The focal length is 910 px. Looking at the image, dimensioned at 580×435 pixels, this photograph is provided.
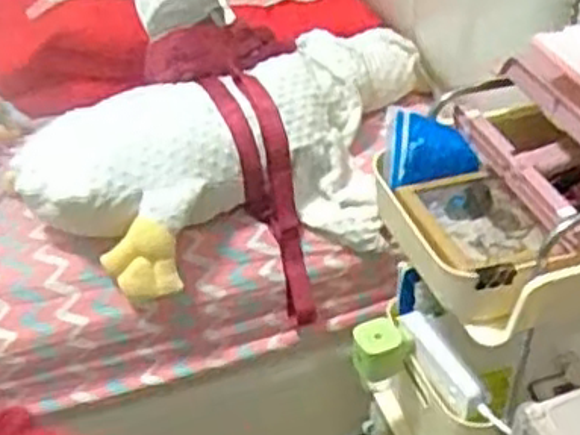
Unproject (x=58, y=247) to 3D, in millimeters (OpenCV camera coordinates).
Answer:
(-332, 44, 1309)

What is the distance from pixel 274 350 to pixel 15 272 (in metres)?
0.407

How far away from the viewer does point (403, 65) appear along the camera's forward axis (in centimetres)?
159.6

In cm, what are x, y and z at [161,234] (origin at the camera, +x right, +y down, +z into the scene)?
(-18.4, 2.4, 130.6)

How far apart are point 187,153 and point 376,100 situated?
0.372 meters

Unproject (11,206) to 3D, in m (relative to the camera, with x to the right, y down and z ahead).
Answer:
(-0.407, -0.015, 1.336)

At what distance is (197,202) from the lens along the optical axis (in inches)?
51.53

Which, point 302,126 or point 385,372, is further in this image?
point 302,126

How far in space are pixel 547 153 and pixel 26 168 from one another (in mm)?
723

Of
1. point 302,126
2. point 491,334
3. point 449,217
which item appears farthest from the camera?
point 302,126

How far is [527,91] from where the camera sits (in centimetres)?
112.1

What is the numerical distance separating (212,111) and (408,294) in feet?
1.291

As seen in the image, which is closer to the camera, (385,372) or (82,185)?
(385,372)

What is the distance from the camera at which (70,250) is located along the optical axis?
1.310m

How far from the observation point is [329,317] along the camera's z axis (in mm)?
1434

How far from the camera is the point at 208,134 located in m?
1.328

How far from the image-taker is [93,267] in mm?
1307

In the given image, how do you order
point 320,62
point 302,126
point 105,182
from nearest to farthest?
point 105,182 < point 302,126 < point 320,62

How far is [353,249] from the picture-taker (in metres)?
1.419

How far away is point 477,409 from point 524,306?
0.669ft

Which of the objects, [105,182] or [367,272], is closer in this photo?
[105,182]

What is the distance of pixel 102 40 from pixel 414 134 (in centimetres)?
74.5

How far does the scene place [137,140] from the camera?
4.386ft
